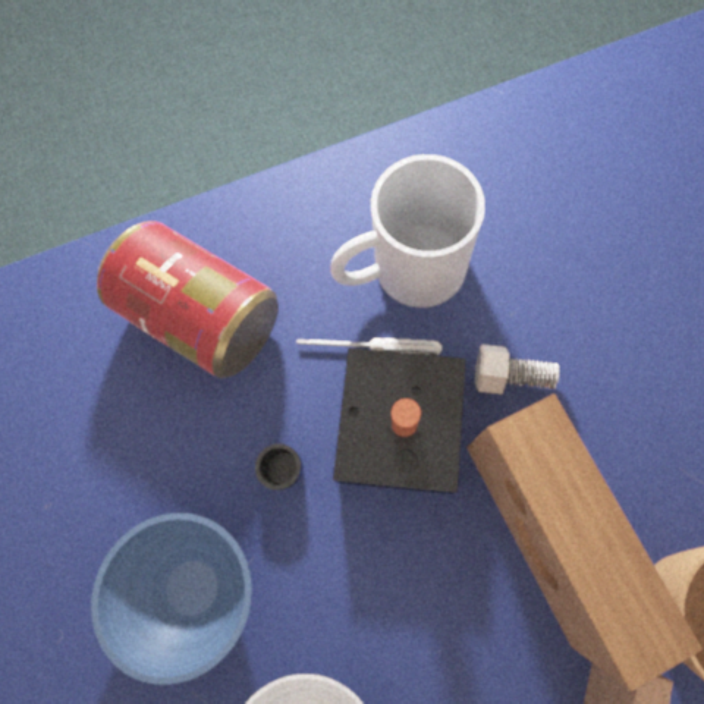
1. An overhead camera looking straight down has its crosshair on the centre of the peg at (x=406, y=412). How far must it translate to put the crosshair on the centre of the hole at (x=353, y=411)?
1.4 inches
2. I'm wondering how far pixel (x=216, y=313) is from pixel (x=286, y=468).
5.0 inches
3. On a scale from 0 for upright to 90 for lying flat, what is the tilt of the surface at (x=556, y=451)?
90 deg
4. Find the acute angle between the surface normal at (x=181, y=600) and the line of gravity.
0 deg
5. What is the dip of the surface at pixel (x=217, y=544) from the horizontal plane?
56 deg
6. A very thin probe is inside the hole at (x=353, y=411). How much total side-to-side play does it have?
0.3 inches
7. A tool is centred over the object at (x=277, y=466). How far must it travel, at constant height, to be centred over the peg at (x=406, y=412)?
3.6 inches
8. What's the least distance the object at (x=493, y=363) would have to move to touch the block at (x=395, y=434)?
0.5 inches
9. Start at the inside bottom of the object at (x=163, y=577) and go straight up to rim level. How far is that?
1.5 inches
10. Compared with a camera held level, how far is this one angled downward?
74 deg
